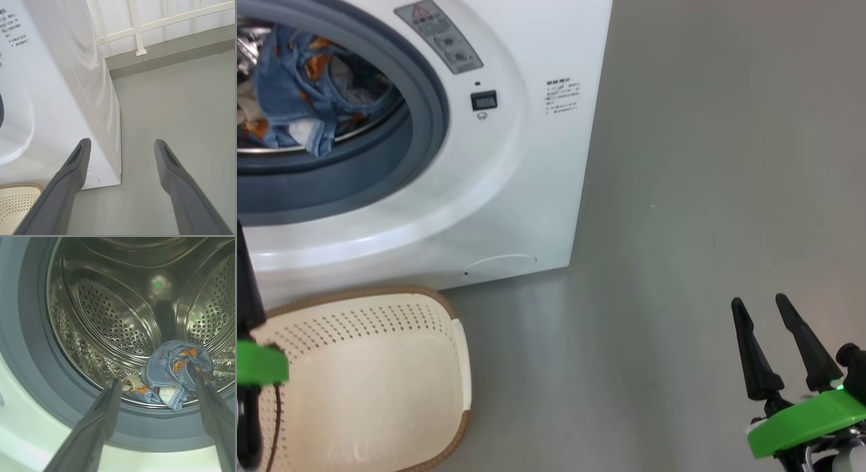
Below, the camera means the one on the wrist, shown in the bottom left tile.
Input: how far apart the steel drum at 103,311 and pixel 70,376
(Unit: centimeters) A rough figure will do. Number only.
Output: 29
Input: If I'm looking through this camera, how far away is the steel drum at 103,311? (Unit: centimeters) A rough figure will do. Number only.
Output: 53
Input: Pixel 39,378 vs pixel 140,448: is the first one nearer the camera? Yes or no?
Output: yes
Input: What depth would a depth sensor at the camera report for pixel 7,340? (Unit: centimeters) A rough figure will do. Number only.
Output: 19
Input: For this image, determine the depth of pixel 36,310. (Unit: centimeters) A rough figure will do. Number only.
Output: 21
Input: As seen in the photo, which lies farther from the camera: pixel 164,428 or pixel 40,336?
Output: pixel 164,428
Input: the depth at pixel 70,376? (Unit: centimeters) A rough figure will do. Number only.
Output: 28
Input: Length of the straight line joining pixel 140,448 and pixel 36,310? (Unit: centimeters) A rough figure will do. Number only.
Output: 21
